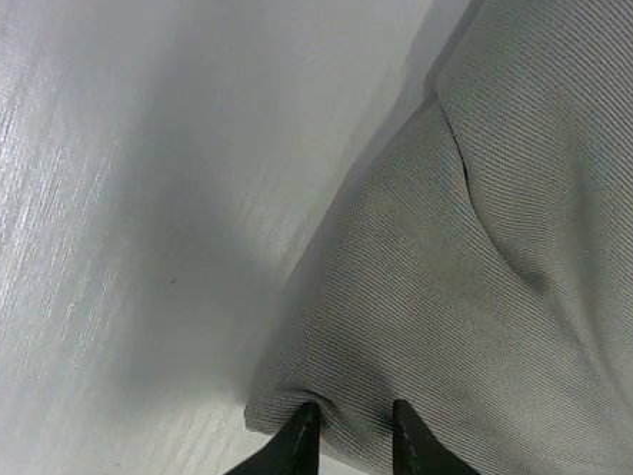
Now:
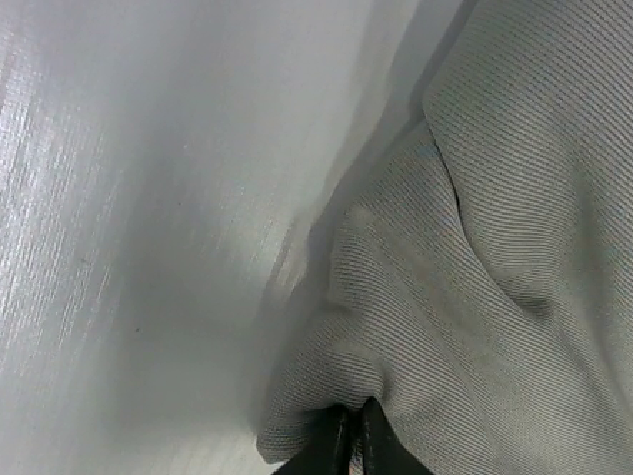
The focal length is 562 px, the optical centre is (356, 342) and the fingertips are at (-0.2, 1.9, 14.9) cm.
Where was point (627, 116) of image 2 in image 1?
[619, 102]
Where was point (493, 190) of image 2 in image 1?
[498, 164]
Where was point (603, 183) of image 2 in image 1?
[596, 162]
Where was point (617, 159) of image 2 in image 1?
[609, 140]
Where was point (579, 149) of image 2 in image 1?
[575, 130]
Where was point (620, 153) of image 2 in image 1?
[612, 135]
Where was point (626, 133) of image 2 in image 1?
[617, 117]
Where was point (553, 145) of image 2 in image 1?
[552, 125]
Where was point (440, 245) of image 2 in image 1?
[448, 215]
